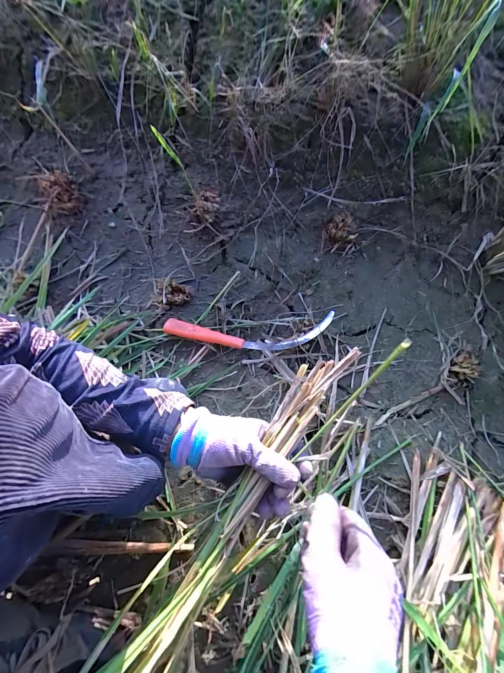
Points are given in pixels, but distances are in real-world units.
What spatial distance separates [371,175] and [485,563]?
1.863 ft

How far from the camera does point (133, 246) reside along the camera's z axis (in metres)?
0.54

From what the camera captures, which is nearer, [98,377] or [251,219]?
[98,377]

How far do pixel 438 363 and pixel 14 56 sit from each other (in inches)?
34.13

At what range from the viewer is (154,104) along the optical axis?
496mm

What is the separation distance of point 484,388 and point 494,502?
173mm

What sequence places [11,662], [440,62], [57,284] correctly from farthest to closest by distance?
[57,284] > [440,62] > [11,662]

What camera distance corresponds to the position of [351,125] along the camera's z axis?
46.9 cm

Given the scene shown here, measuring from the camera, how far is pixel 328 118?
0.44 meters

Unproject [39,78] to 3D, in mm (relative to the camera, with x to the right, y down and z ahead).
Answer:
(-326, -395, 444)

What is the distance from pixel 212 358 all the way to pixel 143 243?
0.823 ft

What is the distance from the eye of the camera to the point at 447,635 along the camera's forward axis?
344 millimetres

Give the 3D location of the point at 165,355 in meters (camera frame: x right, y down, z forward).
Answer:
(-0.151, 0.033, 0.506)

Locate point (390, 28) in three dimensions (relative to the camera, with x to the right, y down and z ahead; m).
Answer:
(0.189, -0.419, 0.395)

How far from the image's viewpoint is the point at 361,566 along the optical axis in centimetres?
21.7

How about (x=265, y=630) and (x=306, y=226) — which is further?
(x=306, y=226)

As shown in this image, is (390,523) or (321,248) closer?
(390,523)

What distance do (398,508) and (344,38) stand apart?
72.3 centimetres

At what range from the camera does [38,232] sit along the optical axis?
52.8 centimetres

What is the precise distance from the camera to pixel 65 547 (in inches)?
15.63

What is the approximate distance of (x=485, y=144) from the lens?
1.451 feet

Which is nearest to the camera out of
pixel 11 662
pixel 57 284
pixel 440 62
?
pixel 11 662

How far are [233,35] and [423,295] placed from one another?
50.0 cm
